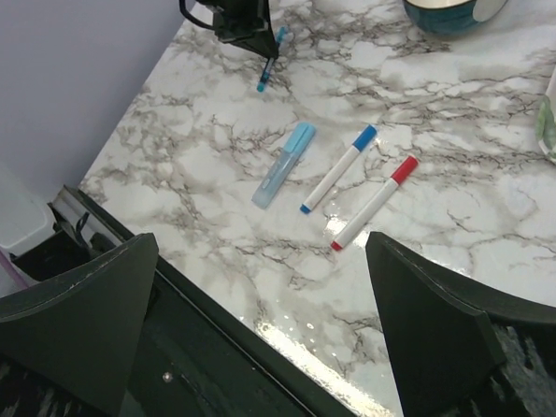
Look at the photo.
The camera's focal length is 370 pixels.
Input: To center the gripper on the red-ended pen at (359, 221), go left or right?
Output: right
Input: Estimate how far the blue pen at (305, 131) sits to the left or right of the gripper tips. I need it in cm.
Output: right: 4.4
Input: what depth is the blue pen at (305, 131) at
I need it in cm. Number only.
Output: 44.8
Input: Is the blue cap at (369, 132) left or right of the gripper, and by how much in cm?
Output: right: 11.3
